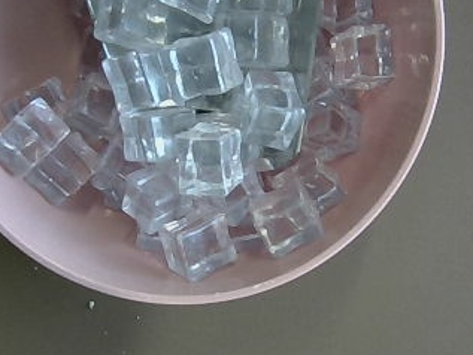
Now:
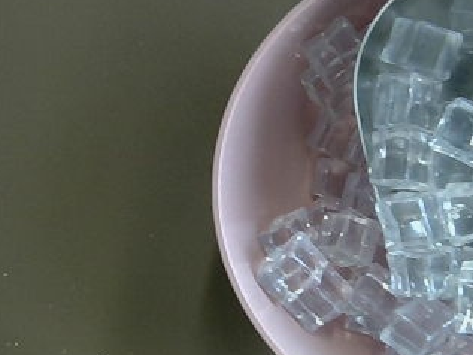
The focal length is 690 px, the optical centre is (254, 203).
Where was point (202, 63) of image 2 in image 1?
out of view
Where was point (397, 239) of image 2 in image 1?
[128, 101]
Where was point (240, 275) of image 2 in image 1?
out of view
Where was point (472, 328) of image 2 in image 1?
[202, 192]
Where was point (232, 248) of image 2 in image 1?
out of view
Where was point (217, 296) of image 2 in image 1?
out of view
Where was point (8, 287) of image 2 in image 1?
out of view
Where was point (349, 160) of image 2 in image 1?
hidden
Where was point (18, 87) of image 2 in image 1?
out of view
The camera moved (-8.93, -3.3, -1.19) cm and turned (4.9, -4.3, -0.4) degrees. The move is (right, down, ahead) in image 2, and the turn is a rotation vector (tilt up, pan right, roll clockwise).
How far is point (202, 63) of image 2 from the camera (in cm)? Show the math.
Same point in image 1: out of view, so can't triangulate
Depth by eye ≈ 38.2 cm
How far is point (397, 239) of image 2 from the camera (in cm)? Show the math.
Same point in image 1: (128, 101)
Lens distortion: small
Without the rotation = (128, 101) rotated by (-4.9, 4.3, 0.4) degrees = (182, 161)
Disparity in x = 182 - 397 = -215 px
Pixels from centre = 182 - 254 = -72 px
Depth = (focal length * move right - pixels from centre * move ahead) / disparity = (690 * (-8.93) - (-72) * (-1.19)) / (-215) = (-6161.7 - 85.68) / (-215) = -6247.38 / (-215) = 29.1 cm
